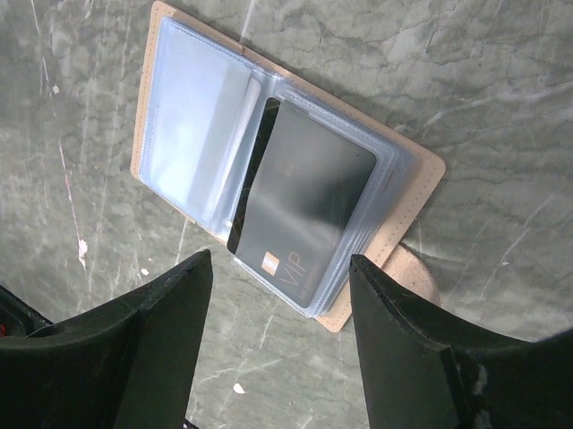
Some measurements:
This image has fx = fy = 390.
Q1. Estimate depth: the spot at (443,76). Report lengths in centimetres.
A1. 13.4 cm

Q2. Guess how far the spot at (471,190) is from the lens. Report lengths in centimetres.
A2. 14.1 cm

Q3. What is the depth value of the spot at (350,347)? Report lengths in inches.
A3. 7.8 in

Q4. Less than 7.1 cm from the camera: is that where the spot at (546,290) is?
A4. No

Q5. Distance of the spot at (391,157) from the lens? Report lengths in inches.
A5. 5.5 in

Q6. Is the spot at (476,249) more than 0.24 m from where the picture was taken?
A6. No

